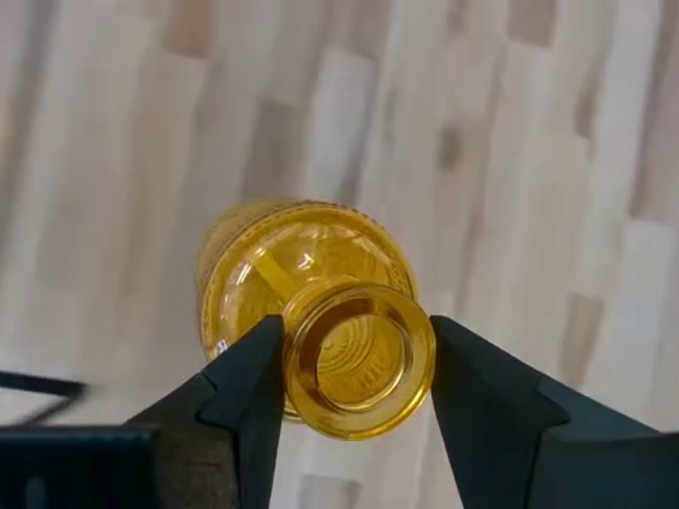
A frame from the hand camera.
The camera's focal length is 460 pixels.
Operator: i need the depth for the point at (x=367, y=290)
Use metres.
Robot: 0.095 meters
Operator: depth of the point at (x=460, y=154)
Use metres.
Robot: 0.365 meters
Operator: The point at (x=287, y=481) — depth (metres)?
Robot: 0.337 meters
Operator: Which is nearest the camera out of the point at (x=601, y=416) and the point at (x=672, y=72)?
Robot: the point at (x=601, y=416)
Operator: What depth does the camera see the point at (x=306, y=224) at (metres)?
Robot: 0.125 meters
